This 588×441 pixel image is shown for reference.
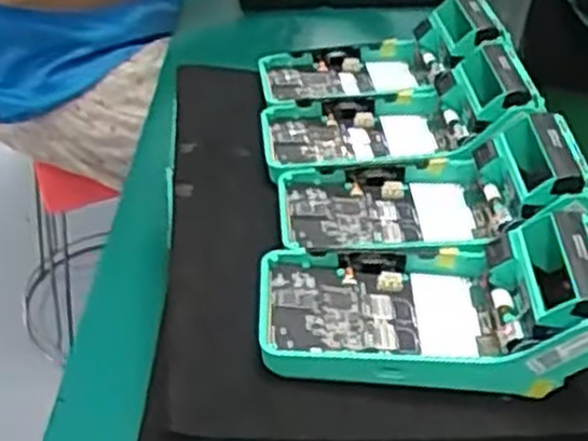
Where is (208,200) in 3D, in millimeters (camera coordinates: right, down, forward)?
(-53, -13, 527)

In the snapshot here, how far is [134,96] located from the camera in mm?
1088

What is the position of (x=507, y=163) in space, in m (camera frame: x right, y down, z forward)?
(0.123, -0.033, 0.502)

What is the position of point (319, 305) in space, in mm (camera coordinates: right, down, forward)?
(14, 45, 450)

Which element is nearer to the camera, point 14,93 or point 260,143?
point 260,143

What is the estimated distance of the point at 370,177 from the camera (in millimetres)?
528

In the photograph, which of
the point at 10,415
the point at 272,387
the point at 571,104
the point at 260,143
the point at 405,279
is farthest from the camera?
the point at 10,415

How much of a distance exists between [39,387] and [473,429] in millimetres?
1367

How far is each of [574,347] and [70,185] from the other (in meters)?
0.889

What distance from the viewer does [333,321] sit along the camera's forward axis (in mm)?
443

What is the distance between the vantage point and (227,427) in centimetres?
39.7

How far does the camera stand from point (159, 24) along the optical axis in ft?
3.668

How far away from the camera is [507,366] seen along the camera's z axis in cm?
41.8

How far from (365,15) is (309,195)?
20.98 inches

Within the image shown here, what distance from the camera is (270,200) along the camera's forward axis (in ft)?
1.704

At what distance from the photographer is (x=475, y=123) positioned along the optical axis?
54.0 cm

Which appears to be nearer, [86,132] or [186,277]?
[186,277]

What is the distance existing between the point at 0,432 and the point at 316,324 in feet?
4.647

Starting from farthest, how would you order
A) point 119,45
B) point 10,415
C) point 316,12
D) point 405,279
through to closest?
point 10,415, point 119,45, point 316,12, point 405,279

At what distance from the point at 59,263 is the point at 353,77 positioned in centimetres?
108.8

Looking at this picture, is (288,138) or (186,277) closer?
(186,277)

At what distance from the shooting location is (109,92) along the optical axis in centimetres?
107.8

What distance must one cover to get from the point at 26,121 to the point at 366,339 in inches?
30.23
